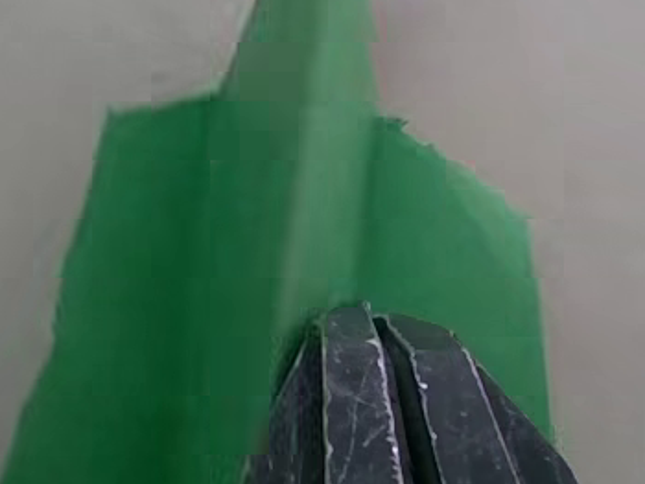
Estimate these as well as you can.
Operator: Am I right that the point at (382, 409) is closer to the camera than the point at (175, 78), or not? (yes/no)
Robot: yes
Operator: how far between the point at (104, 273) and the point at (199, 76)
(in millimetres) A rough figure will do. Digits only.
Robot: 51
Operator: Could you tell me how far apart the point at (422, 177) and the point at (175, 78) really are in millimetres? A rough figure will do. Digits only.
Robot: 57
Operator: The point at (168, 52) is how far from the point at (382, 409) in millimetres? A rough figure will do. Digits only.
Robot: 112
Operator: Could you estimate how far the point at (422, 177) is from the camera in millimetres? A rough figure will do. Digits only.
Robot: 136
Operator: Say which is nearer to the lens: the point at (168, 52) or the point at (104, 273).
Robot: point at (104, 273)
Operator: What's the depth of the point at (199, 76) in this frame in millimetres? A rough figure will do. Digits only.
Robot: 154
Operator: How far off is the point at (605, 186) from whoever took this picture in millimetres? A rough figure will do. Digits only.
Robot: 157
